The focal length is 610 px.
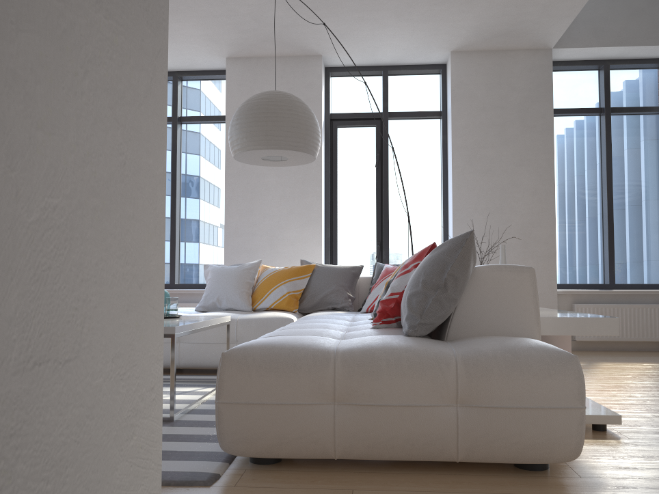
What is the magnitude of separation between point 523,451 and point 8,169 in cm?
206

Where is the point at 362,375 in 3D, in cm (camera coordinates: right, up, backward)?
(11, -44, -205)

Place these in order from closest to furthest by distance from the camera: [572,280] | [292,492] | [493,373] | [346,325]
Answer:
[292,492] < [493,373] < [346,325] < [572,280]

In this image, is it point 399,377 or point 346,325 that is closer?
point 399,377

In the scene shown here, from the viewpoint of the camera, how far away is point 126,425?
306mm

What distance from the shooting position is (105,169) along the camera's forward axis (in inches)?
11.1

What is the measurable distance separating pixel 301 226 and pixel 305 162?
2103mm

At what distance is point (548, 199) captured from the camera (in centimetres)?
597

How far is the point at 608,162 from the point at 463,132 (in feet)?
5.21

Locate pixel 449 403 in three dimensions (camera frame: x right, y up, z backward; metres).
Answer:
(0.40, -0.53, -2.03)

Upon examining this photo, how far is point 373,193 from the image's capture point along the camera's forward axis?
258 inches

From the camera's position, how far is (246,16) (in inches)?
210

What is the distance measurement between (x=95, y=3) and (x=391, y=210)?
6.32 m

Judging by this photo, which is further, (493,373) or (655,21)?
(655,21)

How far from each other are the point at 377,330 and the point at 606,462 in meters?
1.03

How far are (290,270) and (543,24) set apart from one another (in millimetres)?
3201

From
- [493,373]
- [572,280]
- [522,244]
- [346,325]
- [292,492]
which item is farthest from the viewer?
[572,280]

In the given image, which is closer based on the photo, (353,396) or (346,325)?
(353,396)

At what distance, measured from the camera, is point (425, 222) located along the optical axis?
651 cm

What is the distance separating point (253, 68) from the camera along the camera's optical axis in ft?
20.6

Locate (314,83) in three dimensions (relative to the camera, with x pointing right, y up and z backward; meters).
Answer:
(-0.15, 1.67, -6.22)

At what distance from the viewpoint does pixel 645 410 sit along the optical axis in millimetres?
3082

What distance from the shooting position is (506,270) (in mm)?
2540
